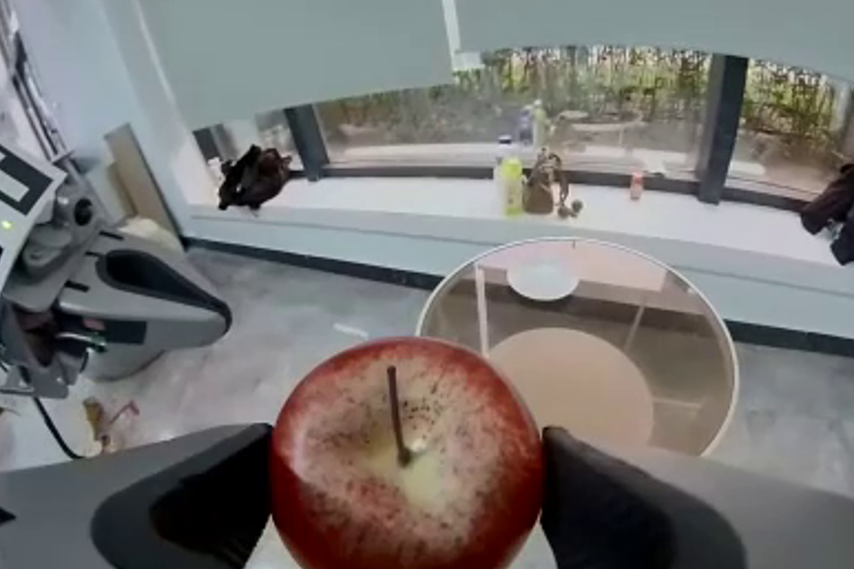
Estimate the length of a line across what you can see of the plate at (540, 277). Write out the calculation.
Actual size ≈ 16.5 cm
Edges: (507, 282), (578, 282)
Size in pixels = 578 − 507 = 71 px
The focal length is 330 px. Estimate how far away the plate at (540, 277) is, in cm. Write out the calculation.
Depth = focal length × actual size ÷ size in pixels = 330 × 16.5 ÷ 71 = 76.7 cm
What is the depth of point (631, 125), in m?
1.09
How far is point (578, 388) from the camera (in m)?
0.56
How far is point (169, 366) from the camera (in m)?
1.46
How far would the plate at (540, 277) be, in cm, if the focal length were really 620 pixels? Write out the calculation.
Depth = focal length × actual size ÷ size in pixels = 620 × 16.5 ÷ 71 = 144.1 cm
